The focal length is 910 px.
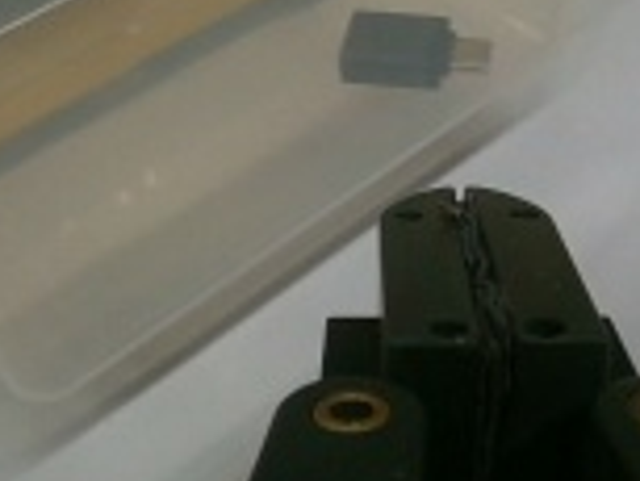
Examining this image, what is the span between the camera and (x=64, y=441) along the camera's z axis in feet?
0.505

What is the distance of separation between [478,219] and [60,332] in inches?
3.75

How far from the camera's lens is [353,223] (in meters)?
0.177

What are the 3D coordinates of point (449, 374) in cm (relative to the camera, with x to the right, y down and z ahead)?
(1.1, 1.1, 7.7)

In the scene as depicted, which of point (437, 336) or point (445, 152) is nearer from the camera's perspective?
point (437, 336)

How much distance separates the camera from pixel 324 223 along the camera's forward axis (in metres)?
0.177

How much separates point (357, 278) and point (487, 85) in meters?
0.057

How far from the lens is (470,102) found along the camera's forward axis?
19.4cm

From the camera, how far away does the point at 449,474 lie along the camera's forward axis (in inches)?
3.06

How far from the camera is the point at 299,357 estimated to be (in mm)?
159

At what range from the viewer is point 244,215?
0.179 meters

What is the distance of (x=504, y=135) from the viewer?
0.613 feet

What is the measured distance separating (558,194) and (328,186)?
0.149 feet

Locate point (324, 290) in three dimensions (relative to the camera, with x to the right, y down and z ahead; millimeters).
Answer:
(1, 9, 167)

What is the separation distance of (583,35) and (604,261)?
64 millimetres

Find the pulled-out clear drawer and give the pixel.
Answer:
(177, 52)
